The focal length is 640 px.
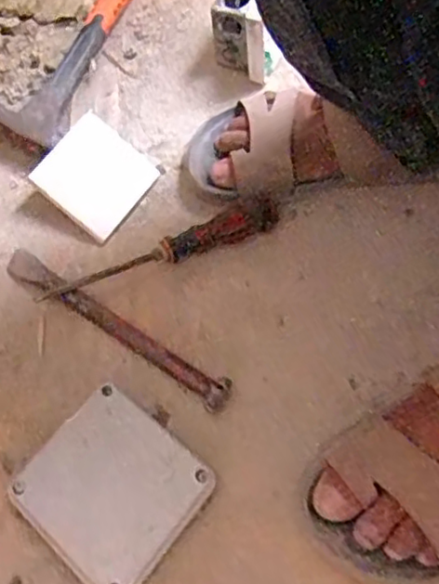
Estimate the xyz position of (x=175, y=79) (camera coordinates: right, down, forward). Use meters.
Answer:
(-0.043, -0.215, 0.622)

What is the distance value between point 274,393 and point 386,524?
111 millimetres

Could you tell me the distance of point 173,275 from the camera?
54.4 cm

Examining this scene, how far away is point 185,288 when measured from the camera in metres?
0.55

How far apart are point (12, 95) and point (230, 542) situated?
16.83 inches

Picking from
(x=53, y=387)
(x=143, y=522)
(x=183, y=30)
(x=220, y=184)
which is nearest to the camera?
(x=143, y=522)

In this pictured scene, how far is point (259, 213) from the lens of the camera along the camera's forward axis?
1.837ft

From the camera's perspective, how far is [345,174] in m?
0.57

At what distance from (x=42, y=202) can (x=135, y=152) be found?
98 millimetres

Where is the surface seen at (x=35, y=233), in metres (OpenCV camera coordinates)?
(-0.161, -0.051, 0.548)

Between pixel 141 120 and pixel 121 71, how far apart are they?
59 mm

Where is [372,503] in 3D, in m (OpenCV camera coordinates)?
(0.097, 0.134, 0.476)

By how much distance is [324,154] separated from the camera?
0.56m

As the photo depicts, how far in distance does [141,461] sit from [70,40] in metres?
0.42

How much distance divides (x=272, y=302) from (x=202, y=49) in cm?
27.5

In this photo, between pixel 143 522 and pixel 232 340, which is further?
pixel 232 340

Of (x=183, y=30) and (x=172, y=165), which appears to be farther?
(x=183, y=30)

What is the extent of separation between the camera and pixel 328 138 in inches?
21.84

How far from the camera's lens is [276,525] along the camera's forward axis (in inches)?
19.58

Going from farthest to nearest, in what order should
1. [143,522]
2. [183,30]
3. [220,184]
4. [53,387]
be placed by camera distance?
1. [183,30]
2. [220,184]
3. [53,387]
4. [143,522]

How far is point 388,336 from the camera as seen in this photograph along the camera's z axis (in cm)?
55.4

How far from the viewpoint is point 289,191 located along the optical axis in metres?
0.56

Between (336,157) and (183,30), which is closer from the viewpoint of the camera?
(336,157)
